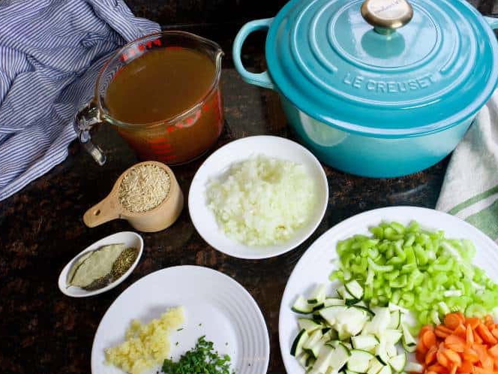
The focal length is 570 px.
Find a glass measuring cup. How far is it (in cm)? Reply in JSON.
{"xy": [161, 131], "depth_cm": 64.4}
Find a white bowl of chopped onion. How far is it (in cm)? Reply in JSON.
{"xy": [258, 197], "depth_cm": 64.0}
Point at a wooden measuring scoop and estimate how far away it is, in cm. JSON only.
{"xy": [139, 218], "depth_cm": 63.6}
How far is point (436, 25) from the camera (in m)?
0.61
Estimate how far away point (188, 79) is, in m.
0.67
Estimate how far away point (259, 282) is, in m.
0.65
